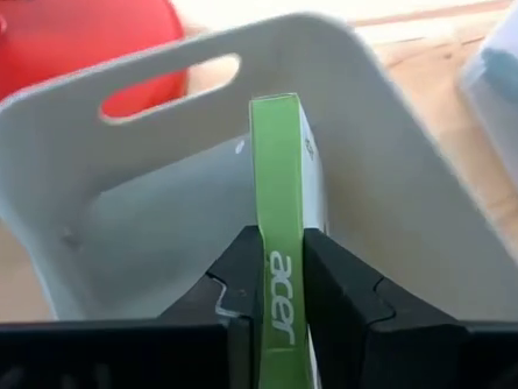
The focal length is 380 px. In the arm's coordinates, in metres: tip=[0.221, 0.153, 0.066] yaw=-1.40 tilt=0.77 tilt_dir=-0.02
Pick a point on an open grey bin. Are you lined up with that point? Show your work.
Open grey bin: pixel (125, 207)
Spot straight below the gripper: (247, 288)
Error right in the picture ≈ -0.063 m
Error up in the picture ≈ 0.037 m
Picture right, in the arm's axes = (cos(yaw), sin(yaw)) = (cos(-1.40), sin(-1.40)) = (0.170, -0.985)
Picture up, in the arm's axes = (-sin(yaw), cos(yaw)) = (0.985, 0.170)
Move = error right × picture right + error up × picture up = -0.063 × (0.170, -0.985) + 0.037 × (0.985, 0.170) = (0.026, 0.068) m
Goal = tip + move = (0.221, 0.153) + (0.026, 0.068) = (0.247, 0.221) m
Distance to move = √(0.026² + 0.068²) = 0.073 m
Lined up (within 0.02 m)? 0.073 ≥ 0.02, so no
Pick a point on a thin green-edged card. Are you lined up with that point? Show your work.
Thin green-edged card: pixel (277, 191)
Spot straight below the gripper: (247, 288)
Error right in the picture ≈ -0.008 m (measured in the arm's xy plane; from this camera angle, the point appears right of the landing spot)
Error up in the picture ≈ 0.011 m
Picture right, in the arm's axes = (cos(yaw), sin(yaw)) = (cos(-1.40), sin(-1.40)) = (0.170, -0.985)
Picture up, in the arm's axes = (-sin(yaw), cos(yaw)) = (0.985, 0.170)
Move = error right × picture right + error up × picture up = -0.008 × (0.170, -0.985) + 0.011 × (0.985, 0.170) = (0.009, 0.010) m
Goal = tip + move = (0.221, 0.153) + (0.009, 0.010) = (0.230, 0.163) m
Distance to move = √(0.009² + 0.010²) = 0.013 m
Lined up (within 0.02 m)? 0.013 < 0.02, so yes
